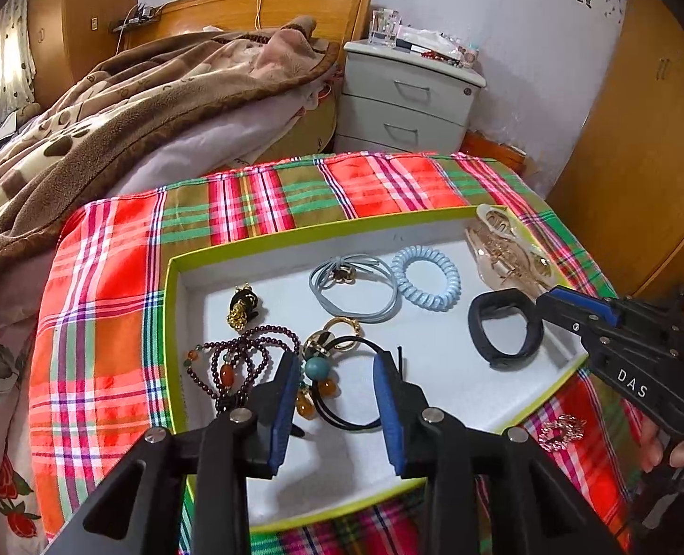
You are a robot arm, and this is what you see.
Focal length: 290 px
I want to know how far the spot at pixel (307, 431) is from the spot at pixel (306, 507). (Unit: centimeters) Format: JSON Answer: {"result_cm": 4.1}
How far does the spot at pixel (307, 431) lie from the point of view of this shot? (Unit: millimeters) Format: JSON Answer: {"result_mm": 132}
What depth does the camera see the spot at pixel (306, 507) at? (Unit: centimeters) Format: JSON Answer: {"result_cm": 10.6}
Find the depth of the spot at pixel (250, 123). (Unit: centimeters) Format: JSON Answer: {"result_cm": 45.1}
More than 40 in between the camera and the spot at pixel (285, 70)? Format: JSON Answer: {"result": false}
